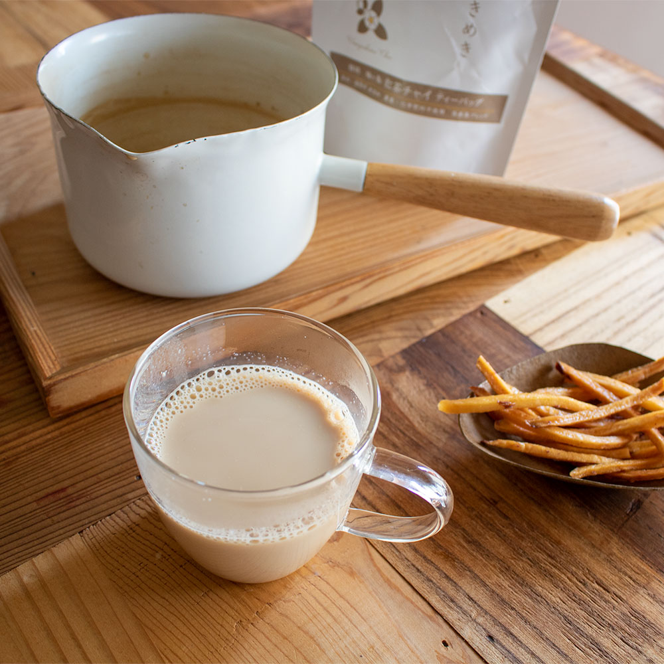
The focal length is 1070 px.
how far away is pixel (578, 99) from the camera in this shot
0.716 m
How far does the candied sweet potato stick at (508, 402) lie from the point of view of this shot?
0.447 m
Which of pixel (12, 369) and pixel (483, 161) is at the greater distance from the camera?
pixel (483, 161)
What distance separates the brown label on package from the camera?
0.554 m
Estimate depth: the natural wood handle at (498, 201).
0.508 m
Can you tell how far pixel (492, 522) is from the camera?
0.443 m
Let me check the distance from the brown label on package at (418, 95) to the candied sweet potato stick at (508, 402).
0.188 m
